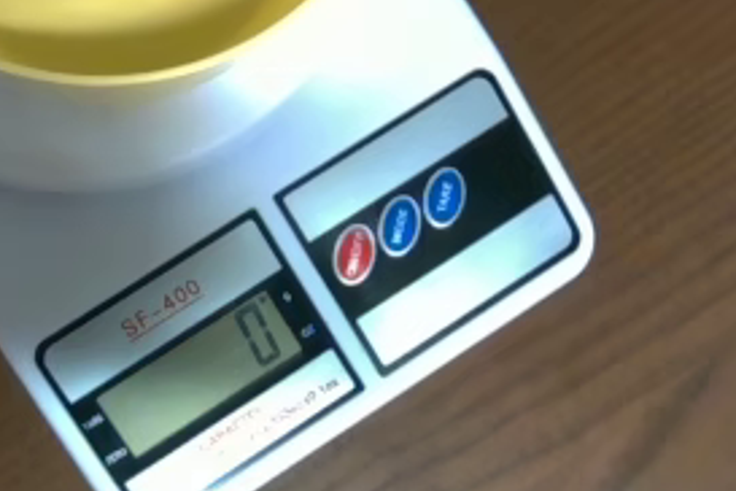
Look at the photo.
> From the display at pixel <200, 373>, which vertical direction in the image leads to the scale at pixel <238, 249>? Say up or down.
up
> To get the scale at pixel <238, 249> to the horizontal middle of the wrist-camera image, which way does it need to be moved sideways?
right
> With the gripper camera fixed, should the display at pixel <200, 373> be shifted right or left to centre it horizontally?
right
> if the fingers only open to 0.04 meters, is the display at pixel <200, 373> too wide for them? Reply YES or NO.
NO
